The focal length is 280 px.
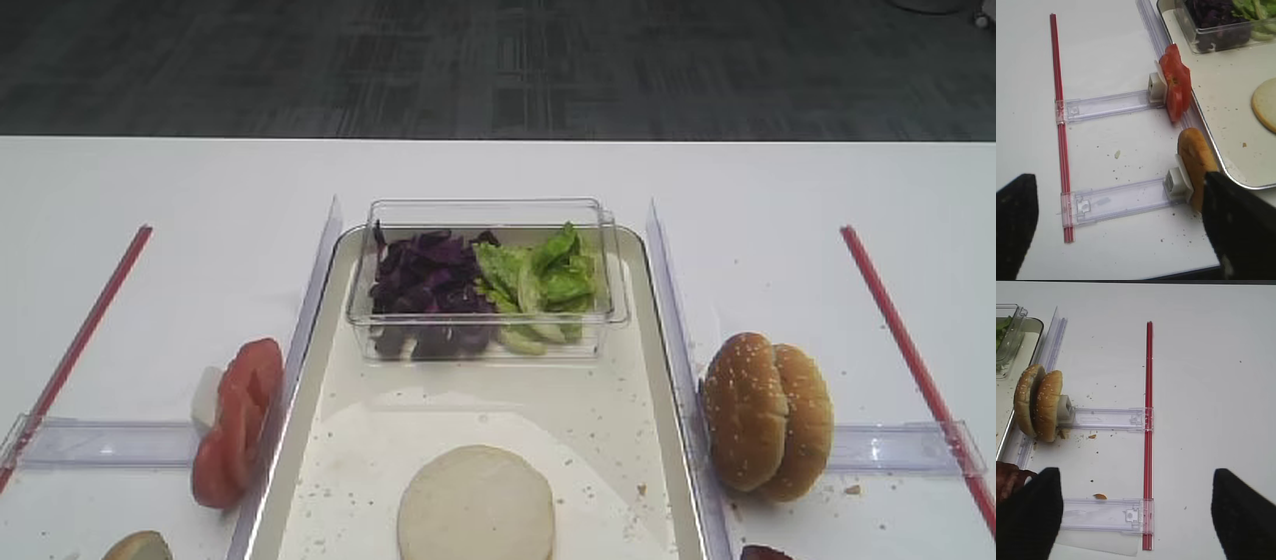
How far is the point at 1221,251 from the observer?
10.6 cm

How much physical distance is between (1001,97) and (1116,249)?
0.272 meters

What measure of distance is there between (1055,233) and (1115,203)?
73 millimetres

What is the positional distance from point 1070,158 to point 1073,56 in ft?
0.609

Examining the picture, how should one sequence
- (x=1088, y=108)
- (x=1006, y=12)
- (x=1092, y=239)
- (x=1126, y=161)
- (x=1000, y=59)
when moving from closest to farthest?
1. (x=1092, y=239)
2. (x=1126, y=161)
3. (x=1088, y=108)
4. (x=1000, y=59)
5. (x=1006, y=12)

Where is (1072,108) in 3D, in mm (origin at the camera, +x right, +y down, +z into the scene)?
(-91, -45, 403)

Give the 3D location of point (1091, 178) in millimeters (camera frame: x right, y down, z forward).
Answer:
(-54, 47, 350)

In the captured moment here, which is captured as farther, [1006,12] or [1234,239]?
[1006,12]

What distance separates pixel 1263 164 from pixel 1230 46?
203 millimetres

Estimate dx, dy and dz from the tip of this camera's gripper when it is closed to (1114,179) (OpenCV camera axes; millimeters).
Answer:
(-20, 26, 228)

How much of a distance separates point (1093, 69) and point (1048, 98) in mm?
85

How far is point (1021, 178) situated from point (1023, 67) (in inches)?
15.05

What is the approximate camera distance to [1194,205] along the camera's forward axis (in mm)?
314

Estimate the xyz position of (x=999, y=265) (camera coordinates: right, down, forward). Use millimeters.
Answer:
(-41, 37, 85)

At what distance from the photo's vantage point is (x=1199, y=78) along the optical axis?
0.432 m

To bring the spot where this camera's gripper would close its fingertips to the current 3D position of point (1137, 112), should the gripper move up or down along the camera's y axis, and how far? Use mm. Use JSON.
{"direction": "up", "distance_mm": 60}

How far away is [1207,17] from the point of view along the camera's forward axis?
1.544 feet

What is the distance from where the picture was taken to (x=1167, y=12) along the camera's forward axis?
0.509 meters

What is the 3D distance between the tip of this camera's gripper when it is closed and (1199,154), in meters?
0.162

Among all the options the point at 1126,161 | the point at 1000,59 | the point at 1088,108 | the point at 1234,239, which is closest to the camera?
the point at 1234,239

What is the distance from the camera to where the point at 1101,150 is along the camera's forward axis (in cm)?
37.0

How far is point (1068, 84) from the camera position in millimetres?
425

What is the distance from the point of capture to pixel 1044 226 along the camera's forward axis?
32.0 centimetres

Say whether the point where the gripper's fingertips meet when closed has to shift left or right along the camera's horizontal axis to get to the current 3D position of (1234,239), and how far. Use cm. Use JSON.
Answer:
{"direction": "right", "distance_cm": 3.8}

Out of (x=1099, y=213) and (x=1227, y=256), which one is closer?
(x=1227, y=256)

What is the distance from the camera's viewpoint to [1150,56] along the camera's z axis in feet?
1.495

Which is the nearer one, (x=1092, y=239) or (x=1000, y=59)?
(x=1092, y=239)
